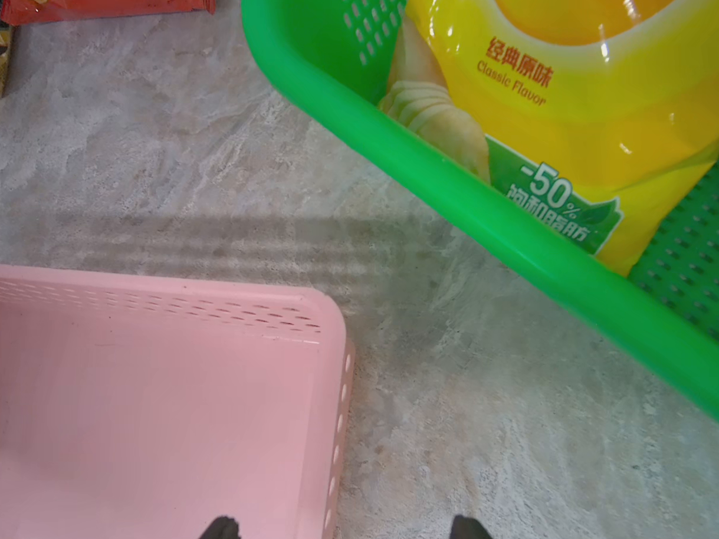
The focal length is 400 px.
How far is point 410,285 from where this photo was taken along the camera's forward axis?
0.236 metres

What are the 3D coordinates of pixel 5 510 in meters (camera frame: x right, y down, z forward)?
(-0.254, 0.161, 0.261)

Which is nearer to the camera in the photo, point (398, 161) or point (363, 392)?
point (398, 161)

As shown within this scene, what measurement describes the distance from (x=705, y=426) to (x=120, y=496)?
332 mm

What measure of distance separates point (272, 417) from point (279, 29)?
0.190m

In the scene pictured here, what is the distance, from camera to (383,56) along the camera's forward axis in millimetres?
261

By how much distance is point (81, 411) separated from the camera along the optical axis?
26.8cm

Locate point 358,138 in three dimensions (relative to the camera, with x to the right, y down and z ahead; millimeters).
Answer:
(-1, -46, 156)

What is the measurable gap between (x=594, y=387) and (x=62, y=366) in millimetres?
348

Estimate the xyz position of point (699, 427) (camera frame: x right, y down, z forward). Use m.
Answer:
(0.159, 0.070, 0.187)

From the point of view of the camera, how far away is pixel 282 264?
26.0 centimetres

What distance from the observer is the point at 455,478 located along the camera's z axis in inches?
8.02

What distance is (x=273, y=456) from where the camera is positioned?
0.226 metres

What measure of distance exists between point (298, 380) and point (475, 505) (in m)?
0.116

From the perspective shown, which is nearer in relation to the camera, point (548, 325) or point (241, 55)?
point (548, 325)

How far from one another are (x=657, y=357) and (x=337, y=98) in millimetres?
136

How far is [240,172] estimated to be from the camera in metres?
0.286

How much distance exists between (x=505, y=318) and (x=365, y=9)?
0.592 ft

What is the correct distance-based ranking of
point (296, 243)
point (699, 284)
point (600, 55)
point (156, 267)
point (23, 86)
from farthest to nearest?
point (23, 86)
point (156, 267)
point (296, 243)
point (699, 284)
point (600, 55)

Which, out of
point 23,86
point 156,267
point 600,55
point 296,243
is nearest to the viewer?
point 600,55

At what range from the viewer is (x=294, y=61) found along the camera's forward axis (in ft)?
0.568

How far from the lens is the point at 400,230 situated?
24.6 cm
